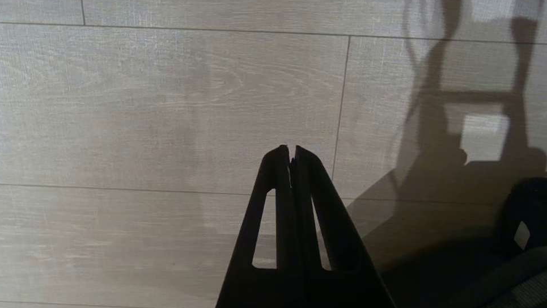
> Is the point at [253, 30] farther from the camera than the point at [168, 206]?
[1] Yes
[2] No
2
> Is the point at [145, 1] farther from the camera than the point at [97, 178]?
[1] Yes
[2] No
2
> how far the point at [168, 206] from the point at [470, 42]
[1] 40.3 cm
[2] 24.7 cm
1
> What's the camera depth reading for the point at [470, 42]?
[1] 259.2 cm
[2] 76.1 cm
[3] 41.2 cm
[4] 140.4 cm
3
